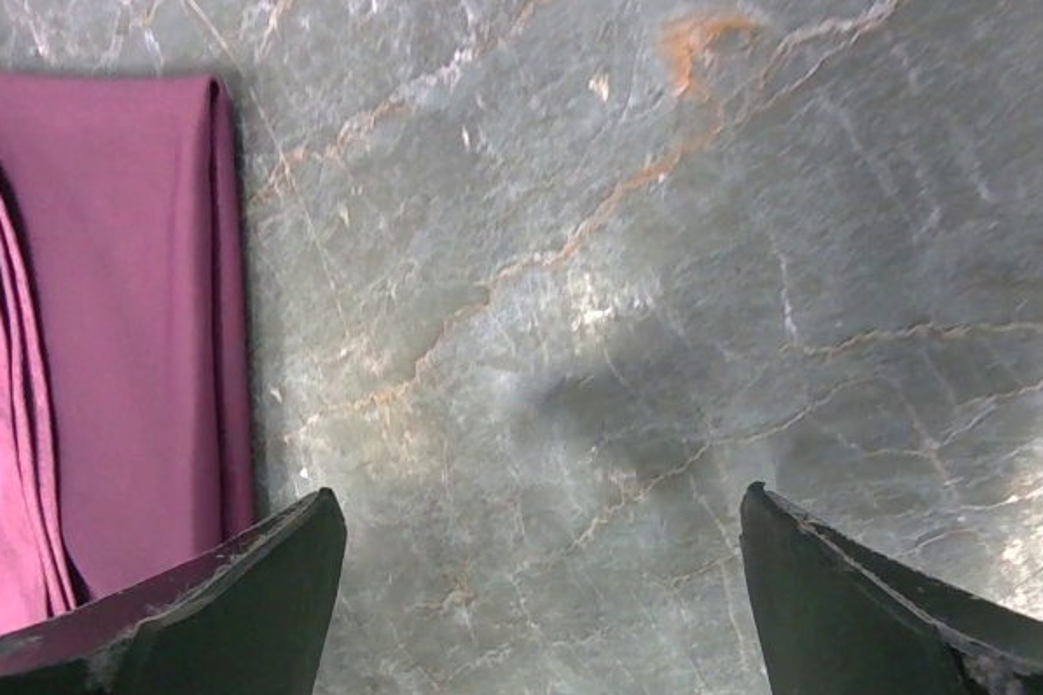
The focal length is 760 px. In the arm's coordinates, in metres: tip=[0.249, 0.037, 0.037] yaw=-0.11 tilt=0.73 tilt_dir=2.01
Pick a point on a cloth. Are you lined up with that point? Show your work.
Cloth: pixel (35, 191)
Spot straight below the gripper: (598, 460)
Error right in the picture ≈ -0.186 m
Error up in the picture ≈ 0.061 m
Picture right, in the arm's axes = (cos(yaw), sin(yaw)) = (cos(-0.11), sin(-0.11)) = (0.994, -0.110)
Picture up, in the arm's axes = (-sin(yaw), cos(yaw)) = (0.110, 0.994)
Move = error right × picture right + error up × picture up = -0.186 × (0.994, -0.110) + 0.061 × (0.110, 0.994) = (-0.178, 0.081) m
Target = tip + move = (0.249, 0.037) + (-0.178, 0.081) = (0.071, 0.118) m
Length of the move = √((-0.178)² + 0.081²) = 0.196 m
Lined up (within 0.02 m)? 0.196 ≥ 0.02, so no
